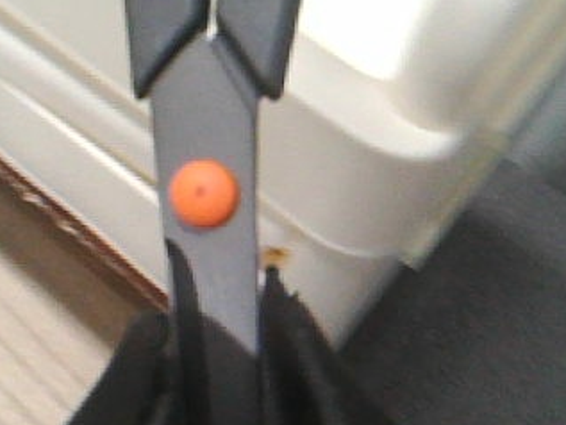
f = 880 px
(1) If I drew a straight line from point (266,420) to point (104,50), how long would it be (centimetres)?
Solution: 15.8
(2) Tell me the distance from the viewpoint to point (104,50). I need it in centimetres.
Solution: 23.8
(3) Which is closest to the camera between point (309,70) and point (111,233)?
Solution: point (309,70)
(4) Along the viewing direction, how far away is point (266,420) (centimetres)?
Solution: 10.4
